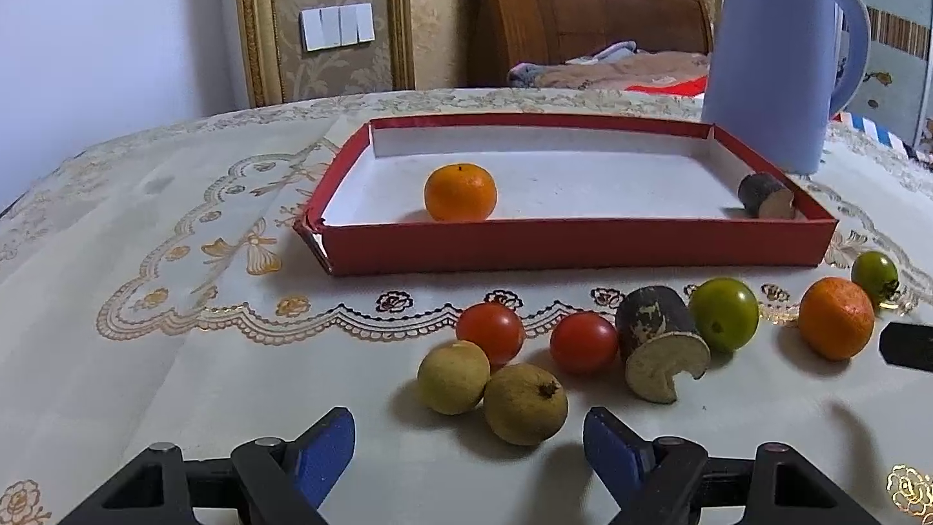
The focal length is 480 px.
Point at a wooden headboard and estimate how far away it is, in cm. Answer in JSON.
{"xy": [551, 2], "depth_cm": 127.1}
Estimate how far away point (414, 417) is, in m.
0.182
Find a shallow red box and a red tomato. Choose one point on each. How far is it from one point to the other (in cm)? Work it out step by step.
Shallow red box: at (591, 189), depth ≈ 34.8 cm
Red tomato: at (584, 340), depth ≈ 18.7 cm
Gap in the image plane ≈ 10.9 cm
Depth gap = 34.8 - 18.7 = 16.1 cm
Total distance = √(gap in the image plane² + depth gap²) = √(10.9² + 16.1²) = 19.4 cm
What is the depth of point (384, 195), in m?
0.342
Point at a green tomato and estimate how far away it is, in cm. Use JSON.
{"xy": [724, 305], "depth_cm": 19.4}
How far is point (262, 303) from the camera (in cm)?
24.2
